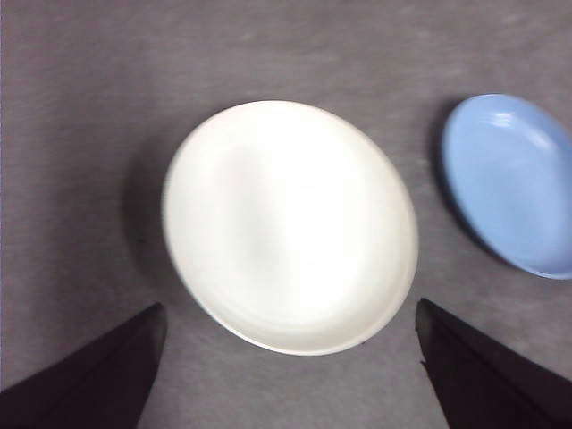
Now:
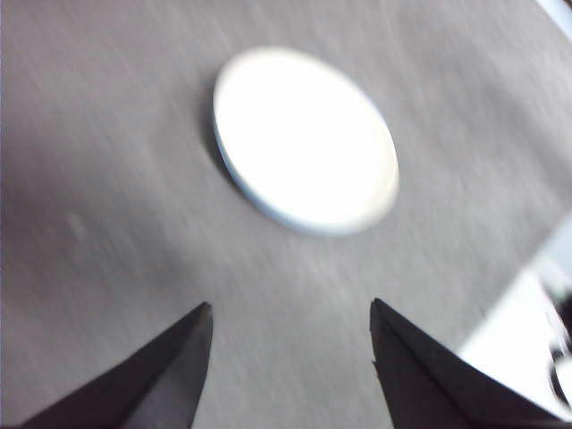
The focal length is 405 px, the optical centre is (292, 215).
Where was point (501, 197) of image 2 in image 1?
out of view
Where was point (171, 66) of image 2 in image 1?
[416, 81]
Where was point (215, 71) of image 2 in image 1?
[451, 96]
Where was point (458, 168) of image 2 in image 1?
out of view
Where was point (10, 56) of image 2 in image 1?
[303, 33]
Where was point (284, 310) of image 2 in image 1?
hidden
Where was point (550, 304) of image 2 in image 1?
out of view
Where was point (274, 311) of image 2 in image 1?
hidden
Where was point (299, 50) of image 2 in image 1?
[527, 103]
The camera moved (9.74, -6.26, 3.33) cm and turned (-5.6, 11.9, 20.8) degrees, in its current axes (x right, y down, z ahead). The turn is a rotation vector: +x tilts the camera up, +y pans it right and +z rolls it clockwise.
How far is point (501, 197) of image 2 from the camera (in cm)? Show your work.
In image 1: out of view, so can't triangulate
Depth: about 52.4 cm
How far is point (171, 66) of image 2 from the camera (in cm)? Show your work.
In image 1: (416, 81)
Lens distortion: small
With the camera's turn undone = (416, 81) rotated by (5.6, -11.9, -20.8) degrees = (271, 20)
Shift in x = 271 - 171 = 100 px
Pixels from centre = 271 - 292 = -21 px
Depth = (focal length * move right - pixels from centre * move ahead) / shift = (405 * 9.74 - (-21) * 3.33) / 100 = (3944.7 - (-69.93)) / 100 = 4014.63 / 100 = 40.1 cm
